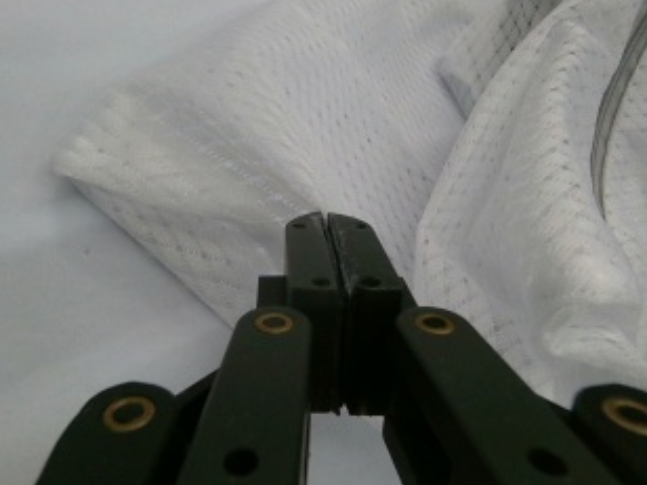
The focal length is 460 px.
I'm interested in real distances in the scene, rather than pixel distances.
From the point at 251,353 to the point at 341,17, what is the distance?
0.186m

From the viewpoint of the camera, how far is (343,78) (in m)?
0.191

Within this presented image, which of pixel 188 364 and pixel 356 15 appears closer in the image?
pixel 188 364

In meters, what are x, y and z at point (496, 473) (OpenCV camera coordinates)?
(0.017, 0.023, 0.048)

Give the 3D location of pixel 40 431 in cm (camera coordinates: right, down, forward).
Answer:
(-6.5, 4.4, 9.8)

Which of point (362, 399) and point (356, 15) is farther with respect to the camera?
point (356, 15)

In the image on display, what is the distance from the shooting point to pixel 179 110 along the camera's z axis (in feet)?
0.425

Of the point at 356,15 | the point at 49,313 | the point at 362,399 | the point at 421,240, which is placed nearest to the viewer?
the point at 362,399

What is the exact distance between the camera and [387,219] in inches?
6.87

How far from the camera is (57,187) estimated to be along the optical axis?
0.120 meters

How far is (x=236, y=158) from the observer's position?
12.7 cm

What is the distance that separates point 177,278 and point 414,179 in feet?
0.364

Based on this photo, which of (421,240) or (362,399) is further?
(421,240)

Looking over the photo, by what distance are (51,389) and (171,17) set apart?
0.134 meters

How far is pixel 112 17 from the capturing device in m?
0.150

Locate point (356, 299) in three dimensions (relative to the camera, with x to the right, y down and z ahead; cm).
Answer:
(0.5, 1.0, 8.1)

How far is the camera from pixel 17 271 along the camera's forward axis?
0.351 feet

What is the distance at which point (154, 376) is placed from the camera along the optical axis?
0.116 m

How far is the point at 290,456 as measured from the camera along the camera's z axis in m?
0.049

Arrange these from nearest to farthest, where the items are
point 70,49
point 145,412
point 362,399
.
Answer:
point 145,412
point 362,399
point 70,49

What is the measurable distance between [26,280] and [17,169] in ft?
0.104

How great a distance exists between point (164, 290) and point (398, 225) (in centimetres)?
9.2
